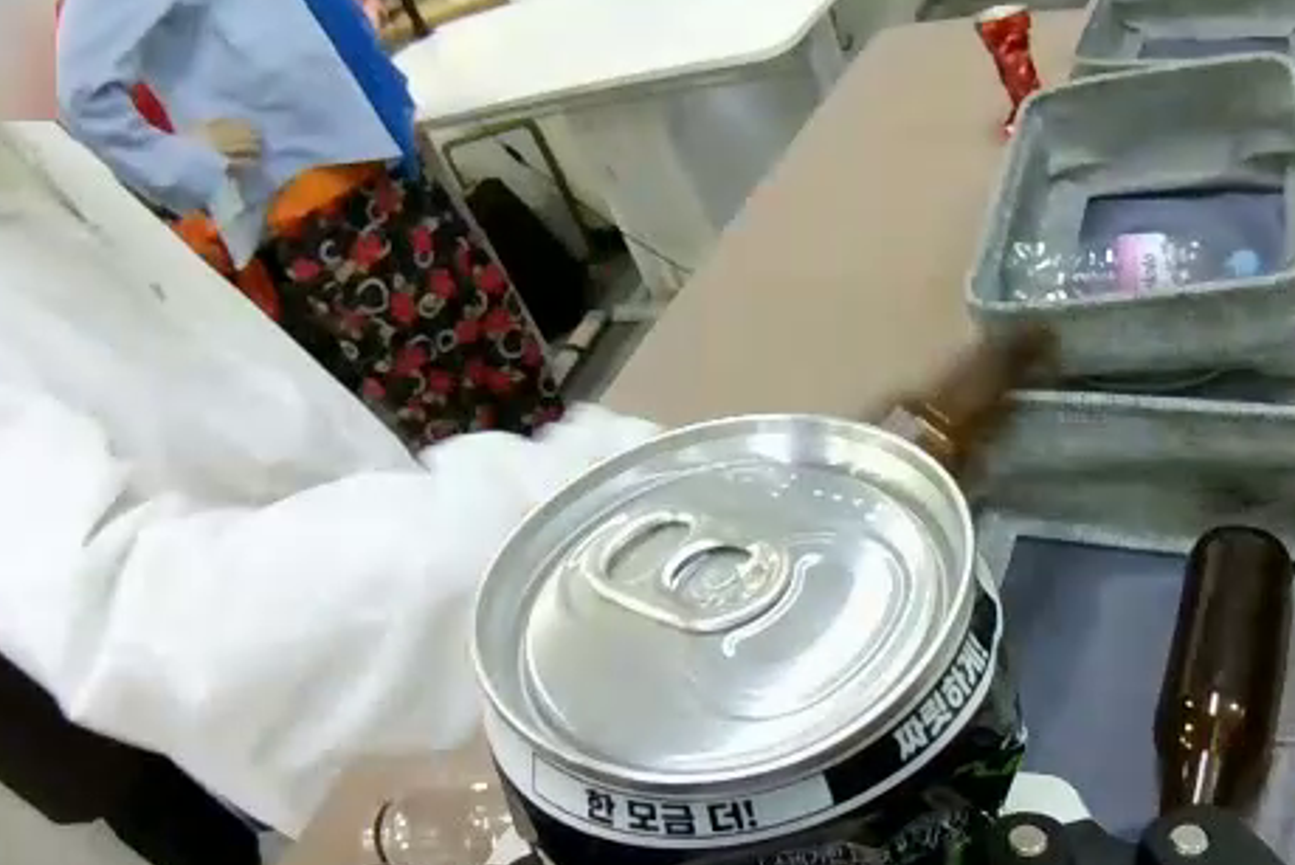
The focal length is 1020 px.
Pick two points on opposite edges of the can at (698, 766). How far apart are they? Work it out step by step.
True size ≈ 5.3 cm
Opposite edges: (514, 801), (1018, 707)
Size in the image = √((1018 − 514)² + (801 − 707)²) = 513 px
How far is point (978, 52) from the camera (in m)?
1.059
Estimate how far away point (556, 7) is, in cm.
189.5
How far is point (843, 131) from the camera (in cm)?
101.7
